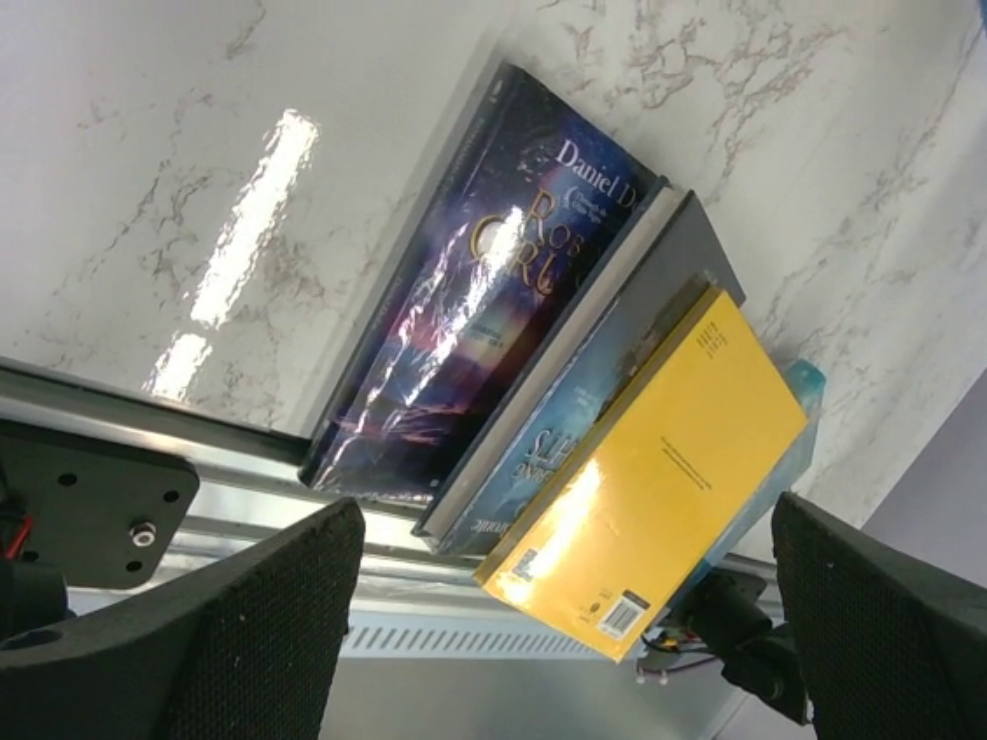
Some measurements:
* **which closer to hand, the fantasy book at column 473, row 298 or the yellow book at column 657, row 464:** The fantasy book
